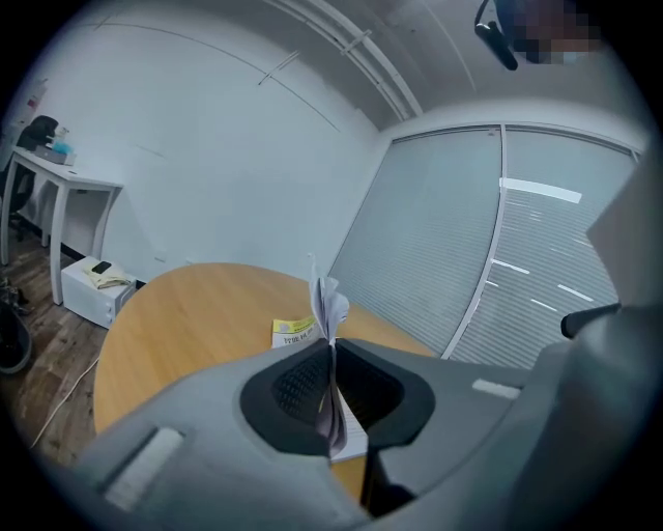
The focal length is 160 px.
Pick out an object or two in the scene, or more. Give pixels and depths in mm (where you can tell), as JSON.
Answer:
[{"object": "white side table", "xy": [61, 183]}, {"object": "thin pages", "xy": [328, 312]}, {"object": "book", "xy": [293, 333], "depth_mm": 294}]

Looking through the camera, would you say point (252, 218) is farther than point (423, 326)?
Yes

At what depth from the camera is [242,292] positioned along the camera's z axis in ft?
1.224

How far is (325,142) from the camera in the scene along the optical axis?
1295 millimetres

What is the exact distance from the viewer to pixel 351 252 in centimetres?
129.0

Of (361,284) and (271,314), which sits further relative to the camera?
(361,284)

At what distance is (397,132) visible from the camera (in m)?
1.349

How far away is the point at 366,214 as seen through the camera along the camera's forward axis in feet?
4.325

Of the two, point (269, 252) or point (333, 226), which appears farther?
point (333, 226)

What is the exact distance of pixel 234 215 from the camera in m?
1.103

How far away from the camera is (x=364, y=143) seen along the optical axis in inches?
59.17

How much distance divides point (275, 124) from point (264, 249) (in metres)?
1.094

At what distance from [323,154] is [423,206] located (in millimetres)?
1041

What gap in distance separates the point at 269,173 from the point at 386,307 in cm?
135.0

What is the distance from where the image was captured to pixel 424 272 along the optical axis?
32.19 inches

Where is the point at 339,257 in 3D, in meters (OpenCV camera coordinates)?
(0.077, -0.055, 1.378)

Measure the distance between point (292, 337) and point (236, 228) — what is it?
1.187 meters

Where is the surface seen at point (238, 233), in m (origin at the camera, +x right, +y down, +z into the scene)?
(-0.752, -0.246, 1.161)
